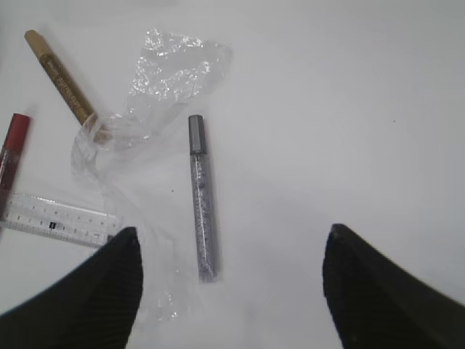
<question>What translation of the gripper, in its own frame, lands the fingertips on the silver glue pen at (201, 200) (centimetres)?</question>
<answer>You'd move 2.0 cm to the left, 6.8 cm down and 13.8 cm forward.</answer>
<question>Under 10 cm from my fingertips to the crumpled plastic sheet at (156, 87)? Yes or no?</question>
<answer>No</answer>
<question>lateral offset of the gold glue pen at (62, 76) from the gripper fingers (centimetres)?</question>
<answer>14.3 cm to the left or so.</answer>
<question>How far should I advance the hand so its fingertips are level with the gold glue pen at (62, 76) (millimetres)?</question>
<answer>219 mm ahead.</answer>
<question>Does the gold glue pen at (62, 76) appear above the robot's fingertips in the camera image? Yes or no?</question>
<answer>Yes.</answer>
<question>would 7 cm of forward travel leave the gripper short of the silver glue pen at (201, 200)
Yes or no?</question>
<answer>Yes</answer>
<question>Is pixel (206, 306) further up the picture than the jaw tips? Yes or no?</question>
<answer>No.</answer>
